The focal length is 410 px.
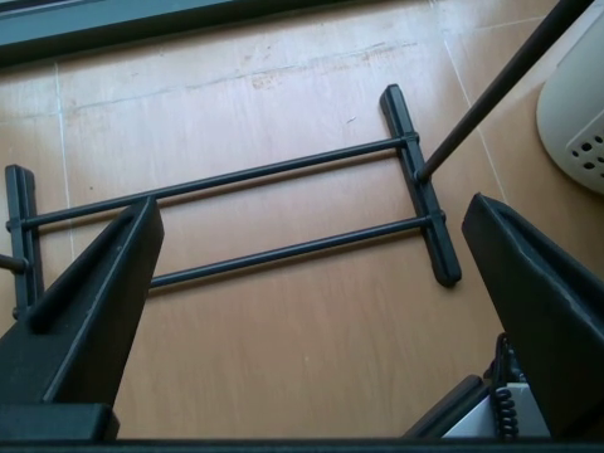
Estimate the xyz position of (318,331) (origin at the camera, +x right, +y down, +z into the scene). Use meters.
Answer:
(0.028, 0.177, 0.699)

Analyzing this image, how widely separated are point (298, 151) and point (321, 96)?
0.418 ft

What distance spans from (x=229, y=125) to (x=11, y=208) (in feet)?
1.366

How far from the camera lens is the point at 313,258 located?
0.731 meters

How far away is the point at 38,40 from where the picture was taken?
77.2cm

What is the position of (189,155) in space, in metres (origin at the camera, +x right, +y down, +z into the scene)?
(-0.213, -0.136, 0.771)

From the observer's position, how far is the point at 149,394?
65.9 cm

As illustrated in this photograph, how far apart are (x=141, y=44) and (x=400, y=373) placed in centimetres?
80.4

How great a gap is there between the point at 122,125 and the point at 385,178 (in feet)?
1.689

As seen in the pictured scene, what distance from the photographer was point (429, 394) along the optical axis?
680 millimetres

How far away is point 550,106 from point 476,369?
48.6 centimetres

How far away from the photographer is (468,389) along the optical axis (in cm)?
49.0

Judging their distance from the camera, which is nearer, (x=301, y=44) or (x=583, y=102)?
(x=583, y=102)

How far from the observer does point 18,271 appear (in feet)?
2.198

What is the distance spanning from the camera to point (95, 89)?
2.630ft

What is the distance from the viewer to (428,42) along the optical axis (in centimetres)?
85.8

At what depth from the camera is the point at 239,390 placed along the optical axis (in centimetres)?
66.7

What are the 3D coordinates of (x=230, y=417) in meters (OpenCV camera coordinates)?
(-0.115, 0.306, 0.655)

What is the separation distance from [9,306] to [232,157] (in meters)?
0.468
